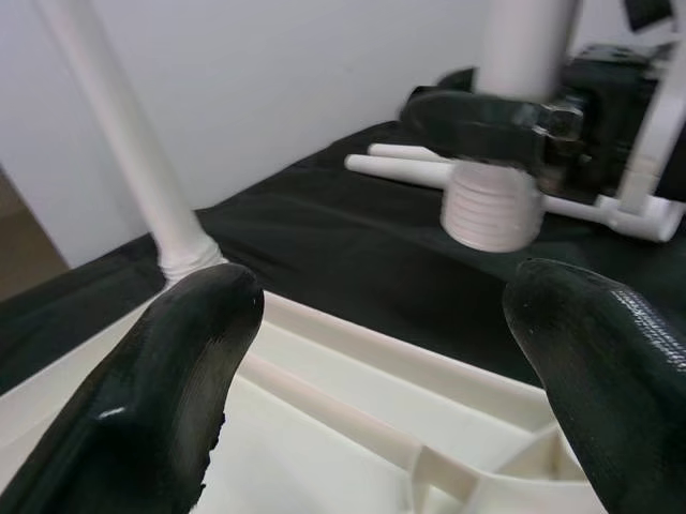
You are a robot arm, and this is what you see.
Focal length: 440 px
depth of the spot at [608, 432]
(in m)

0.068 m

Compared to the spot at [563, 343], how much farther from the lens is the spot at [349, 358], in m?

0.223 m

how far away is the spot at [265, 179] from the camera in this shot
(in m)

0.660 m

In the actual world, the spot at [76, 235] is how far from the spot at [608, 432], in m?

0.569 m

